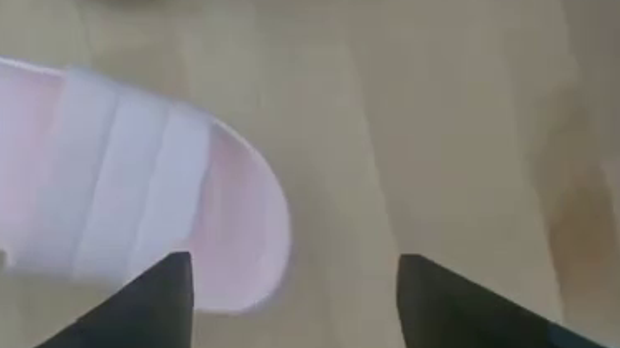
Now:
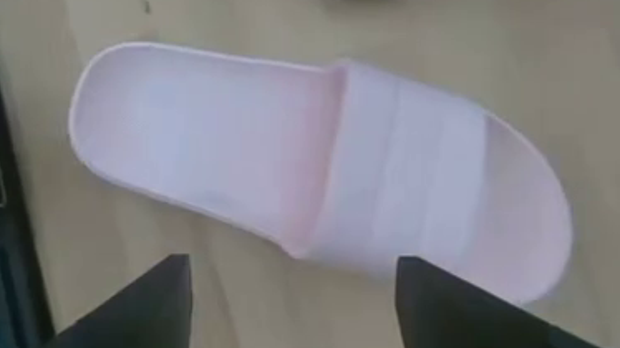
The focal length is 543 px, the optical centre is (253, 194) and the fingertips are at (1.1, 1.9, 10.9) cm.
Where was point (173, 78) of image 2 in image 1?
out of view
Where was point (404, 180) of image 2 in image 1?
[115, 191]
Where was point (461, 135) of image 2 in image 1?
[181, 146]
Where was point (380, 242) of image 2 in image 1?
[89, 252]
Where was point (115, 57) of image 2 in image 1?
out of view
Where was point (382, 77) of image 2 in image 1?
[105, 86]
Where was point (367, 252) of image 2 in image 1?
[76, 262]
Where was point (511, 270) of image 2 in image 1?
[231, 278]
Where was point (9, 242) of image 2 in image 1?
out of view
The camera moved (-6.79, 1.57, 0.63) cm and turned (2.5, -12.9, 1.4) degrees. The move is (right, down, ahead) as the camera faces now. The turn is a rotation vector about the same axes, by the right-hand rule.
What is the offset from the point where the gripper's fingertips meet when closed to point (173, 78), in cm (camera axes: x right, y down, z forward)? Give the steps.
In image 1: out of view, so can't triangulate
Depth ~ 26.8 cm
Right of the camera = (x - centre x) * depth / focal length = (173 - 253) * 26.8 / 543 = -3.9 cm
Down from the camera = (y - centre y) * depth / focal length = (78 - 194) * 26.8 / 543 = -5.7 cm
Offset = (right, down, depth) - fingertips = (-3.9, -5.7, 26.8) - (1.1, 1.9, 10.9) = (-5.0, -7.6, 15.9) cm
Between the fingers? no
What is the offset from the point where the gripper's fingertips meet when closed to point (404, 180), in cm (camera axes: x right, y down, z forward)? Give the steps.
In image 1: (115, 191)
Lens distortion: small
With the camera's turn undone = (115, 191) rotated by (-2.5, 12.9, -1.4) degrees = (240, 216)
Disparity in x = 240 - 404 = -164 px
Pixels from centre = 240 - 253 = -13 px
Depth = (focal length * move right - pixels from centre * move ahead) / disparity = (543 * (-6.79) - (-13) * 0.63) / (-164) = (-3686.97 - (-8.19)) / (-164) = -3678.78 / (-164) = 22.4 cm
Right of the camera = (x - centre x) * depth / focal length = (404 - 253) * 22.4 / 543 = 6.2 cm
Down from the camera = (y - centre y) * depth / focal length = (180 - 194) * 22.4 / 543 = -0.6 cm
Offset = (right, down, depth) - fingertips = (6.2, -0.6, 22.4) - (1.1, 1.9, 10.9) = (5.1, -2.5, 11.5) cm
Between the fingers? no
